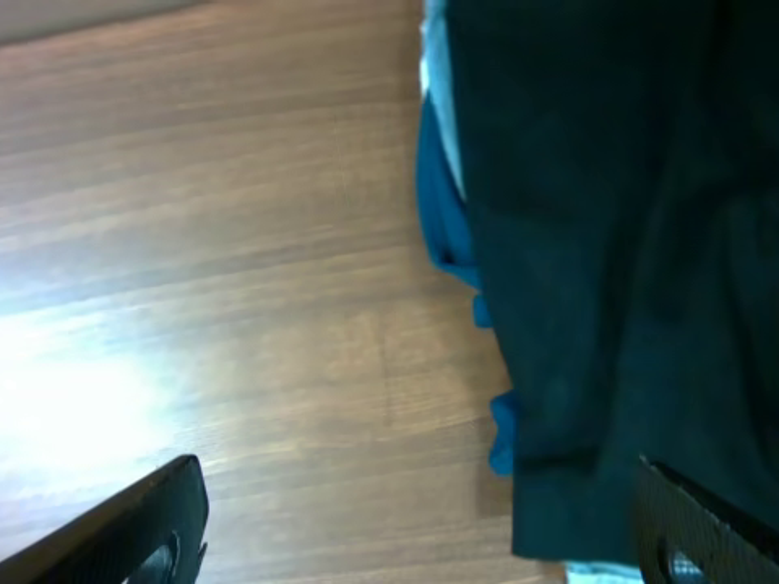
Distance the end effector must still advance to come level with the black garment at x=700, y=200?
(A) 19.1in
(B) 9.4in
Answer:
(B)
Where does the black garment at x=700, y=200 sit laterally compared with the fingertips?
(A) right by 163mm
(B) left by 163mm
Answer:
(A)
